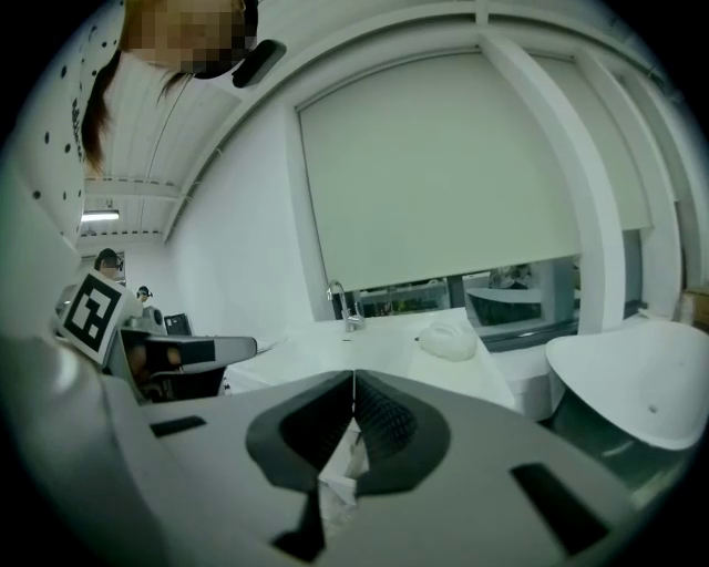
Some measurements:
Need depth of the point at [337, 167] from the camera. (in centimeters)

92.7

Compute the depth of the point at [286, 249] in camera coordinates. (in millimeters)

945

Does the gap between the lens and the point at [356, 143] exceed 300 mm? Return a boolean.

true

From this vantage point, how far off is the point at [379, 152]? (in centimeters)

81.2

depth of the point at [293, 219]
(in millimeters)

898

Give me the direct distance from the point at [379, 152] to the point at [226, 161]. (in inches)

59.8

